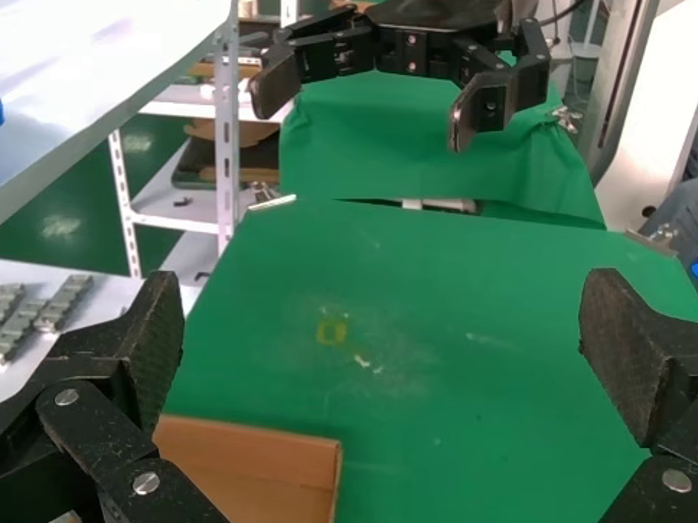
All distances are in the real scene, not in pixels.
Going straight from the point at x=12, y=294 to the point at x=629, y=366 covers 35.9 in.
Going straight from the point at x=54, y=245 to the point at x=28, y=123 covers 74.9 in.
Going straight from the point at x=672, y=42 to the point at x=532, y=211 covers 31.2 in.
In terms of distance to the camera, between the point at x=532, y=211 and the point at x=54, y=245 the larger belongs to the point at x=54, y=245.
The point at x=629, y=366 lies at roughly 5.4 in from the camera.
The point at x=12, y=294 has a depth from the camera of 34.4 in.
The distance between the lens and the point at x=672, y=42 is 70.0 in.
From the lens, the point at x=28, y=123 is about 18.0 in away.
